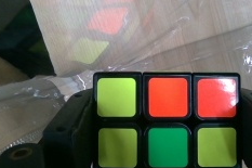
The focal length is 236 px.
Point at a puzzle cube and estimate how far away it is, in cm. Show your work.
Location: (167, 144)
Opposite edges: (94, 144), (239, 144)
Span in pixels = 239 − 94 = 145 px
Physical span ≈ 5.4 cm
Distance = focal length × physical span / span in pixels = 236 × 5.4 / 145 = 8.8 cm
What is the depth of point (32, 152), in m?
0.07
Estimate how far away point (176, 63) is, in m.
0.19
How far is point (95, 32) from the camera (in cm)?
19.4
